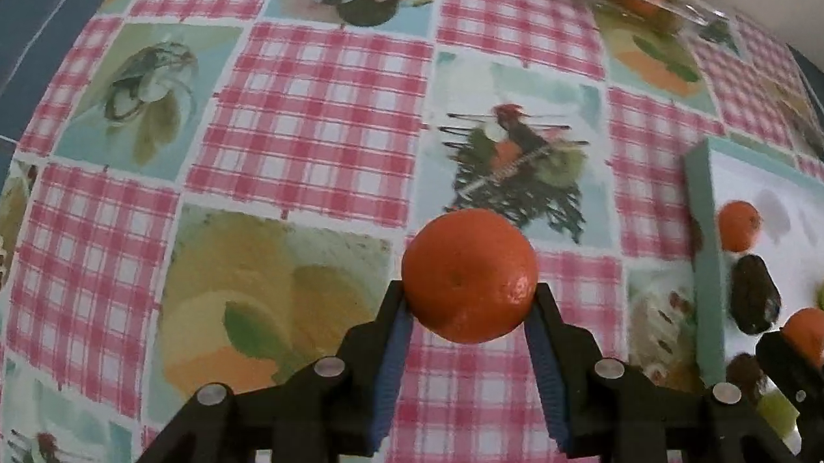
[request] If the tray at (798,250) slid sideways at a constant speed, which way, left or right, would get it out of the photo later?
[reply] left
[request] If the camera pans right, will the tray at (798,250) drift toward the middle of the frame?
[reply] yes
